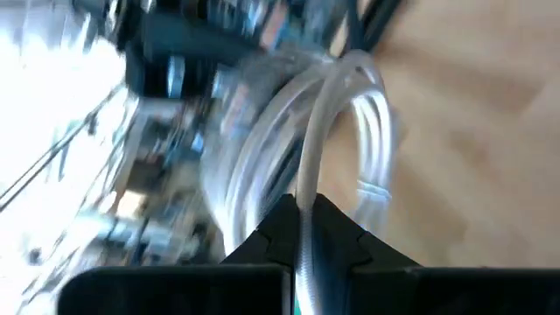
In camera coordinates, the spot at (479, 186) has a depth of 269 mm.
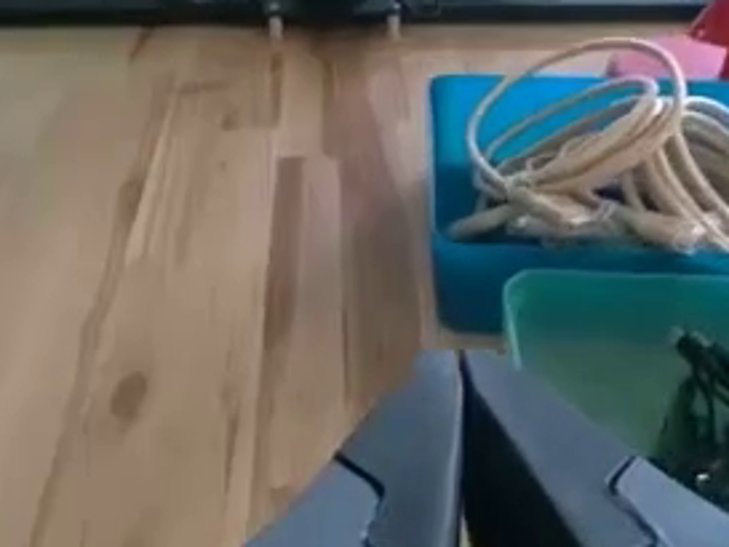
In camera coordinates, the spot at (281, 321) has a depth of 489 mm.
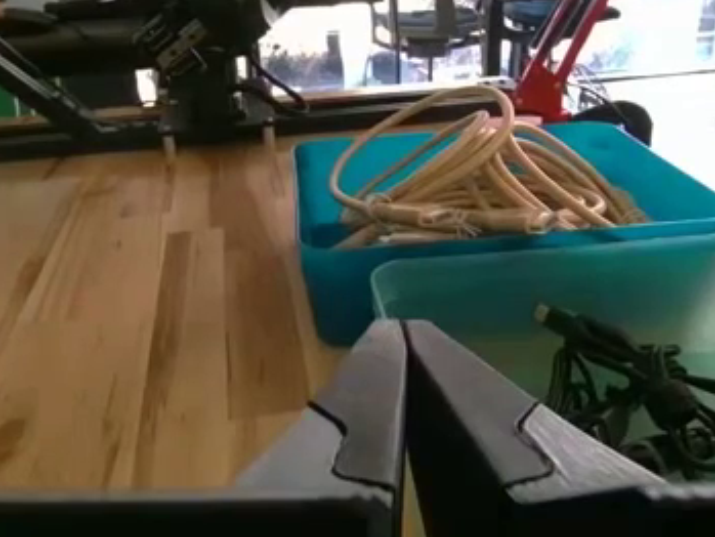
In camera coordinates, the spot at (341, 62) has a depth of 3561 mm.
